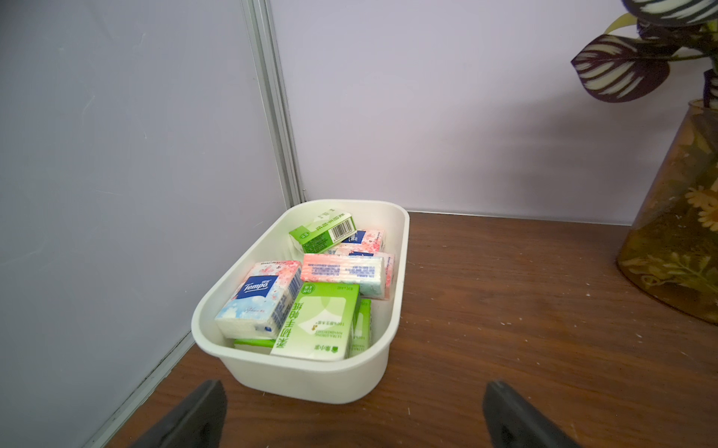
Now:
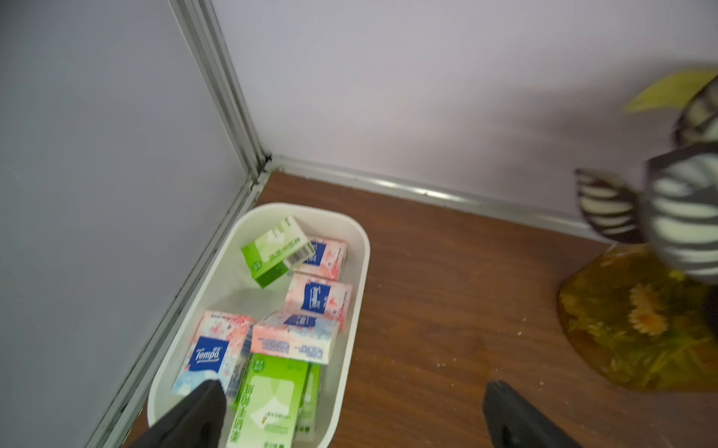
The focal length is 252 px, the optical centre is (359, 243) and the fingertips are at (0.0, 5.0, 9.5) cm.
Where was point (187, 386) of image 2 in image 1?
[233, 310]
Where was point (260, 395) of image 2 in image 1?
[310, 309]
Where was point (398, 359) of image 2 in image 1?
[454, 320]
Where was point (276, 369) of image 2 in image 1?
[326, 290]
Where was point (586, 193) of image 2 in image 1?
[588, 78]
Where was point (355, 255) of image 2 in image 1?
[393, 236]
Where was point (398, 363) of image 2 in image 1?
[455, 324]
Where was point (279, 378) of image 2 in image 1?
[330, 295]
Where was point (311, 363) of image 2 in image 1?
[362, 287]
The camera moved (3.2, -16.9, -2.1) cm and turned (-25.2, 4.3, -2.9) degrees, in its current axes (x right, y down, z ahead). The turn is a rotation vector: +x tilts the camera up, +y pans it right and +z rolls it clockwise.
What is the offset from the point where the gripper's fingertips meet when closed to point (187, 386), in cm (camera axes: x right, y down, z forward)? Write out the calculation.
Same point in image 1: (233, 310)
Lens distortion: small
Without the rotation = (233, 310) rotated by (25.2, -4.3, 2.9) degrees = (210, 190)
Shift in y = 190 - 386 = -196 px
Pixels from centre = 190 - 243 = -53 px
Depth = (focal length * move down - pixels from centre * move ahead) / shift = (252 * (-16.9) - (-53) * (-2.1)) / (-196) = (-4258.8 - 111.3) / (-196) = -4370.1 / (-196) = 22.3 cm
Right of the camera ≈ -15.3 cm
Down from the camera ≈ 11.9 cm
Offset = (right, down, depth) - fingertips = (-15.3, 11.9, 22.3) - (0.0, 5.0, 9.5) = (-15.3, 6.9, 12.8) cm
If I closed now, would that point be between the fingertips? no
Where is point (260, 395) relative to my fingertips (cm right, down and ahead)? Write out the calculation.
Same point in image 1: (310, 309)
Lens distortion: small
Without the rotation = (310, 309) rotated by (25.2, -4.3, 2.9) degrees = (290, 193)
Shift in y = 193 - 395 = -202 px
Pixels from centre = 193 - 243 = -50 px
Depth = (focal length * move down - pixels from centre * move ahead) / shift = (252 * (-16.9) - (-50) * (-2.1)) / (-202) = (-4258.8 - 105) / (-202) = -4363.8 / (-202) = 21.6 cm
Right of the camera ≈ -8.5 cm
Down from the camera ≈ 12.1 cm
Offset = (right, down, depth) - fingertips = (-8.5, 12.1, 21.6) - (0.0, 5.0, 9.5) = (-8.5, 7.1, 12.1) cm
If I closed now, would that point be between the fingertips? no
